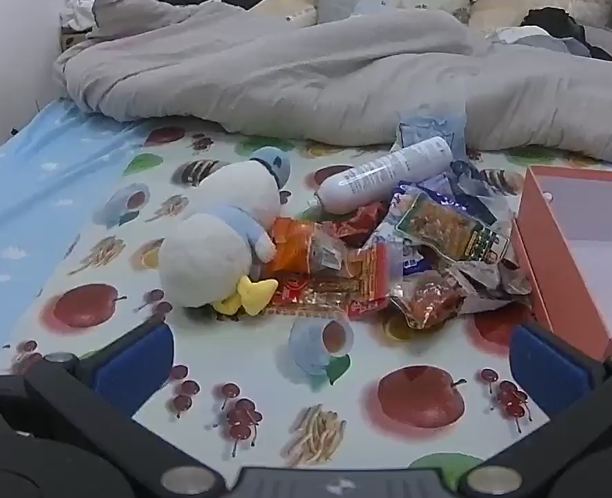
What's the range from the camera to pixel column 1, row 262? Reply in plain English. Somewhere near 67.9 centimetres.
How much farther from the viewer is pixel column 477, row 55 than pixel column 3, row 367? Reply in plain English. Roughly 66.9 centimetres farther from the camera.
How far away does pixel column 259, row 269 sit from the point where this was shot? Reply in plain English. 61.2 centimetres or so.
I need the actual distance from pixel column 135, row 28 to pixel column 388, row 414, not the on-screen one. Reply in plain English. I'd say 114.8 centimetres.
Depth estimate for pixel column 135, row 28, please. Reply in plain English. Somewhere near 121.0 centimetres.
Tell me the distance from the camera to pixel column 388, row 414. Reply in plain English. Roughly 48.4 centimetres.
